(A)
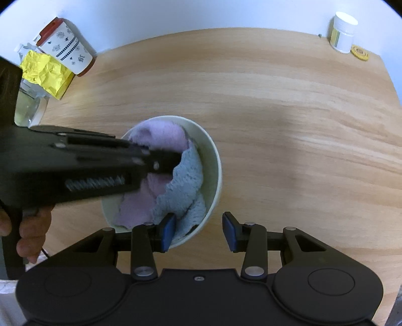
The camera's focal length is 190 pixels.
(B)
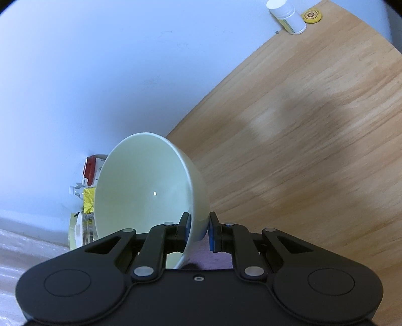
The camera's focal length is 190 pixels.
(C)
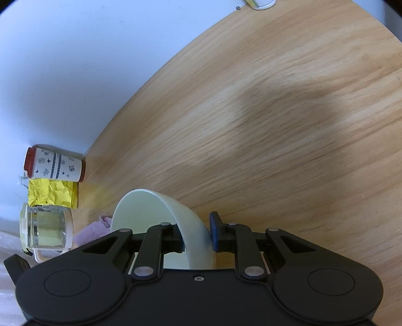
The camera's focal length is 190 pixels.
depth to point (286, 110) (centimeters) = 13.5
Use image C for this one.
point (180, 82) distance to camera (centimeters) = 22.9
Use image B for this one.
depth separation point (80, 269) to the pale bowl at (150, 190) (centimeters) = 12.4
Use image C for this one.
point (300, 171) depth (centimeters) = 12.3
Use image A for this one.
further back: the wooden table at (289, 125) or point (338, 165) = wooden table at (289, 125)
